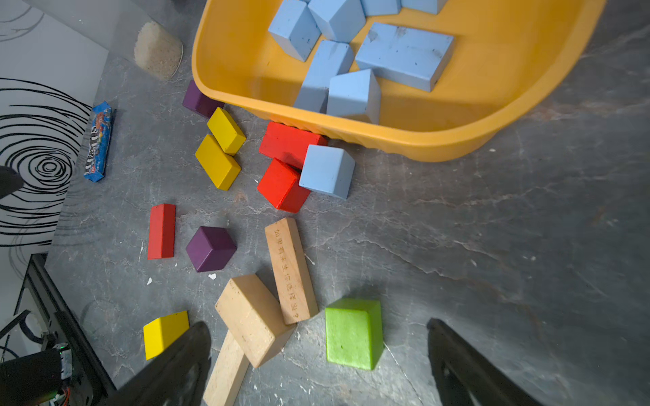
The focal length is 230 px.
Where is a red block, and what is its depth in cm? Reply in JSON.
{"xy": [163, 212], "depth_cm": 27.0}
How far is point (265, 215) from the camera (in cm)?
21.7
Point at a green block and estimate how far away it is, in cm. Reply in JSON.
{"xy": [353, 316], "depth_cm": 13.7}
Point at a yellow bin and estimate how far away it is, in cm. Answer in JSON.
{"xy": [520, 40], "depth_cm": 13.9}
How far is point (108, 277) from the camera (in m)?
0.338
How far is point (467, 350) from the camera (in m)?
0.074
